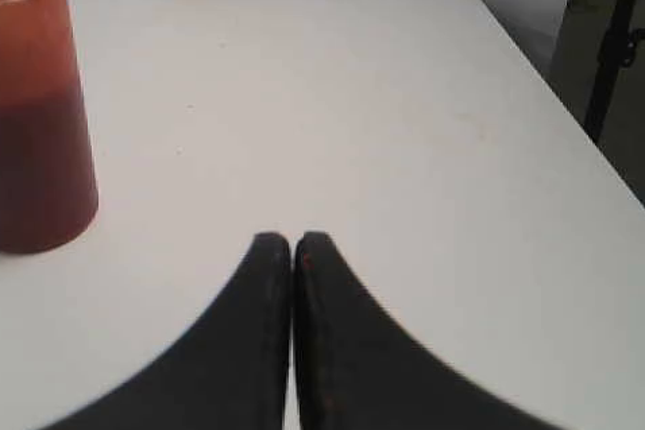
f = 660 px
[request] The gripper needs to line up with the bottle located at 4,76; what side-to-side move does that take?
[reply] 12.3 cm to the left
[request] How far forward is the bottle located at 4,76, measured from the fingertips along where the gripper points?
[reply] 18.9 cm
